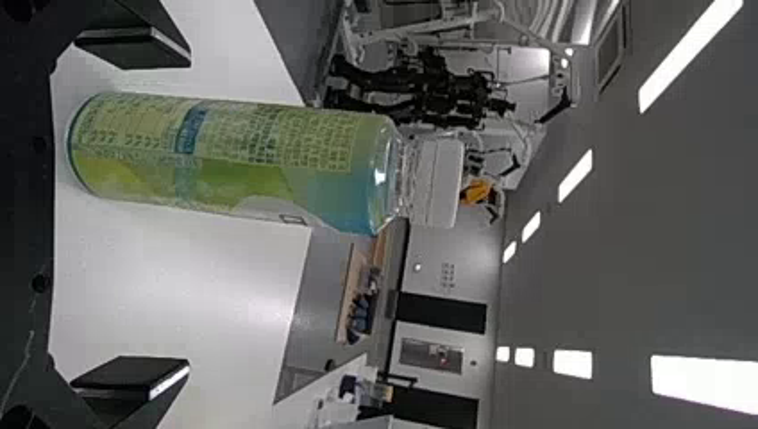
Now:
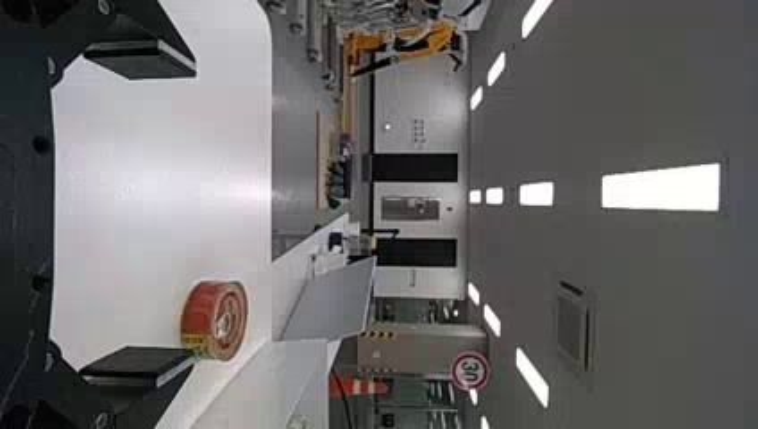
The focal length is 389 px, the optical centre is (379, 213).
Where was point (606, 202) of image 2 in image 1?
[657, 387]
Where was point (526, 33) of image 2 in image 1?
[561, 198]
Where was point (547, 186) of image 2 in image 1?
[586, 356]
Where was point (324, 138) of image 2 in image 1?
[354, 269]
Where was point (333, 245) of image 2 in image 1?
[344, 392]
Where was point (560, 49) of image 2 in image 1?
[596, 216]
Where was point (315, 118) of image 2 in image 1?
[349, 249]
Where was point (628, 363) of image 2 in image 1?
out of view
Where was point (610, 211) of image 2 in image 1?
[662, 399]
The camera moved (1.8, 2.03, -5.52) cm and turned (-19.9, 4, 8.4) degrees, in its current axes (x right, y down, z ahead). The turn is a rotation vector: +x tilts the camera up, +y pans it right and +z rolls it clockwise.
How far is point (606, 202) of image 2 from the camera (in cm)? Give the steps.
In image 1: (657, 387)
Lens distortion: small
With the camera's turn undone = (657, 387) rotated by (19.9, -4, -8.4) degrees = (611, 203)
Shift in x = 611 - 606 = 5 px, too small to triangulate
Estimated depth: about 329.1 cm
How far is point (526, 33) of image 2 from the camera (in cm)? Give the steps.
In image 1: (561, 198)
Lens distortion: small
With the camera's turn undone = (561, 198) rotated by (19.9, -4, -8.4) degrees = (529, 31)
Shift in x = 529 - 526 = 3 px, too small to triangulate
Estimated depth: about 579.2 cm
